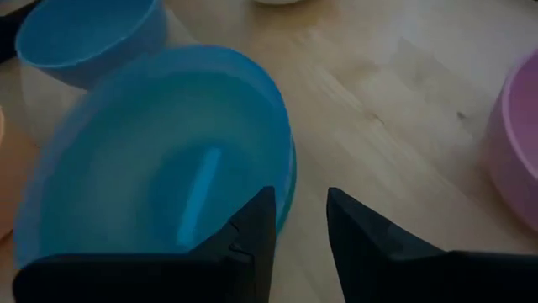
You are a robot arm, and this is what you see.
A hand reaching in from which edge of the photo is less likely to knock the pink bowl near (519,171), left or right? left
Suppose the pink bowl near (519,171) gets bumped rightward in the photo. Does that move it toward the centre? no
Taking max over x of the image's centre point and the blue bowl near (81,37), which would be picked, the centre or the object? the centre
